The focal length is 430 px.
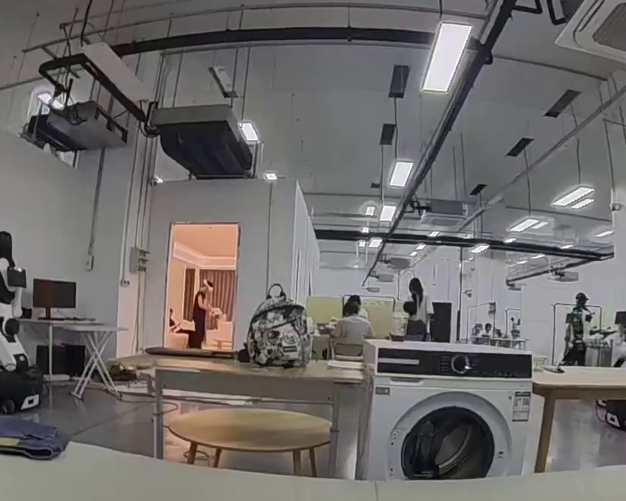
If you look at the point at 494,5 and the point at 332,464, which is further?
the point at 494,5

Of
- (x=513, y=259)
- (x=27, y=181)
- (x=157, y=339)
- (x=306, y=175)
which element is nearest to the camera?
(x=27, y=181)

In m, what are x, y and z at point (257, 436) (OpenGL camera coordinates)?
(-0.222, -0.749, -1.629)

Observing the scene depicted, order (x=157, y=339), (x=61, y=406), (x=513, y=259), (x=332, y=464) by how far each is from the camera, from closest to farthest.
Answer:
1. (x=332, y=464)
2. (x=61, y=406)
3. (x=157, y=339)
4. (x=513, y=259)

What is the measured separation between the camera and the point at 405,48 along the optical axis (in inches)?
257.52

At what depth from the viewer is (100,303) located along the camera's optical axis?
5.712 meters

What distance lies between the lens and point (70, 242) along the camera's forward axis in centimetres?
572.5

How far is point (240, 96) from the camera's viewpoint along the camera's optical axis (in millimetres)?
8165

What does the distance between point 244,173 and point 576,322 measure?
5716 millimetres

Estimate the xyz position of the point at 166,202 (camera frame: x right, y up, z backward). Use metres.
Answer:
(-2.359, 0.821, -6.789)

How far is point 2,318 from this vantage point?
306.5 centimetres

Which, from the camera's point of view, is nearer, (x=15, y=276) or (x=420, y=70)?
(x=15, y=276)

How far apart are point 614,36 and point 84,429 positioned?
17.245ft

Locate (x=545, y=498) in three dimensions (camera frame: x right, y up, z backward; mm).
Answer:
(510, -501, -734)

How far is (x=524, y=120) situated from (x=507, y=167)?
154.5 centimetres

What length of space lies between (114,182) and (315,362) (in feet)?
18.053

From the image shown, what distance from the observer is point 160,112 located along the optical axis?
5.432 m

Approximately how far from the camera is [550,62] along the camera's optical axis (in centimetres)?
616.1

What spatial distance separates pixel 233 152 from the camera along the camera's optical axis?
600.0cm

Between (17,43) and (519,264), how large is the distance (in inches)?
387.68

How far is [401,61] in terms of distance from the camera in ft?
22.677

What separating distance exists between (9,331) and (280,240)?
4212 mm

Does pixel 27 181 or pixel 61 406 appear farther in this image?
pixel 27 181
